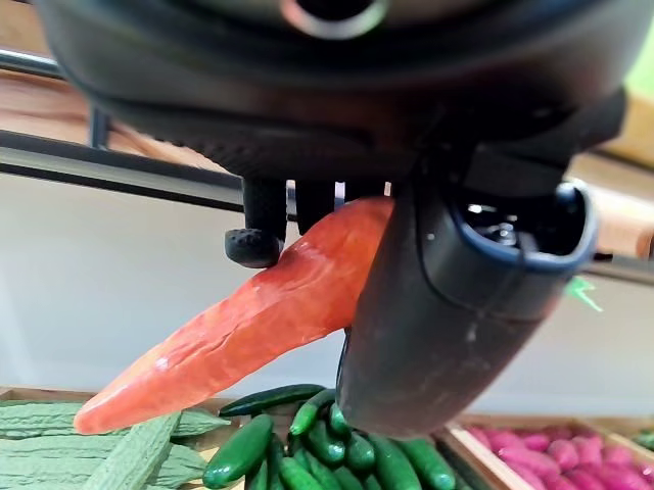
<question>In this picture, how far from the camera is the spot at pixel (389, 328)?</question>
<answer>Depth: 7.1 cm.</answer>
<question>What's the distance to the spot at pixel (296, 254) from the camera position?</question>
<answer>About 11.4 cm from the camera.</answer>
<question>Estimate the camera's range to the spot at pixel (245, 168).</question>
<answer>8.5 cm.</answer>
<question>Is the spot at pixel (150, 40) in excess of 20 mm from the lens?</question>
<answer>Yes</answer>
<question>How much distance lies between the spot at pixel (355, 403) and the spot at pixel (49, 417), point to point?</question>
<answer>It comes to 51.2 cm.</answer>
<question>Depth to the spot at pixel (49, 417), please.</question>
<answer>Maybe 39.4 cm.</answer>
